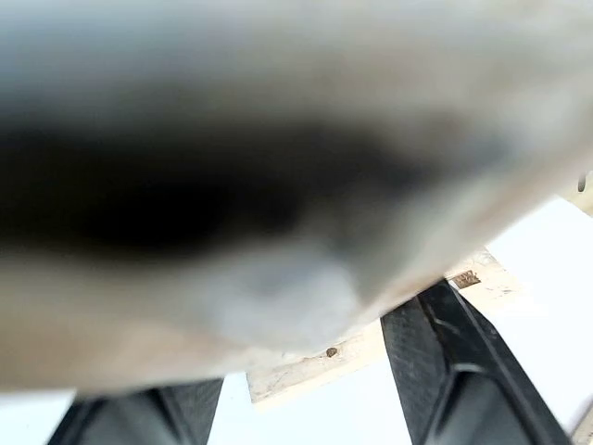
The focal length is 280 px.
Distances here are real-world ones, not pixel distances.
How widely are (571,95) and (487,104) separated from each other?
21 millimetres

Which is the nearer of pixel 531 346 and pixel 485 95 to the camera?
pixel 485 95

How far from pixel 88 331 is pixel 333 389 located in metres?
0.19

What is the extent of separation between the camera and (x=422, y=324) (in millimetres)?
63

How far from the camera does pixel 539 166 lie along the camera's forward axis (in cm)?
5.8

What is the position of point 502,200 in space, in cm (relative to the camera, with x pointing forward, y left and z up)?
(6.0, -4.3, 0.7)

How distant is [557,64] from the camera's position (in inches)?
2.04

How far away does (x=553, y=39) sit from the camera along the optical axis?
51mm

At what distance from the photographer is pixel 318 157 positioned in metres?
0.04

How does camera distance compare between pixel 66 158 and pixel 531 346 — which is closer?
pixel 66 158

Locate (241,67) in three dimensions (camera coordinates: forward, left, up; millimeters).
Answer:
(41, 9, 24)

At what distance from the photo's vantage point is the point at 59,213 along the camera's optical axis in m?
0.04

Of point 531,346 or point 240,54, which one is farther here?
point 531,346

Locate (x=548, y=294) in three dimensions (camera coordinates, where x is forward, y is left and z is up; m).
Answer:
(0.264, -0.232, -0.058)

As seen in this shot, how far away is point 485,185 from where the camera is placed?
5.4 centimetres

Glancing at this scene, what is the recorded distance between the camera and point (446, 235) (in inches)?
2.49

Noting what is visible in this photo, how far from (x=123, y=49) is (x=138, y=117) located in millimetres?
14

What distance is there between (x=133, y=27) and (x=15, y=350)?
6.1cm

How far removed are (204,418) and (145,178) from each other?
0.07 metres

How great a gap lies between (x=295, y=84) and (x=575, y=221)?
425 millimetres

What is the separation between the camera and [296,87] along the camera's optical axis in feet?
0.14
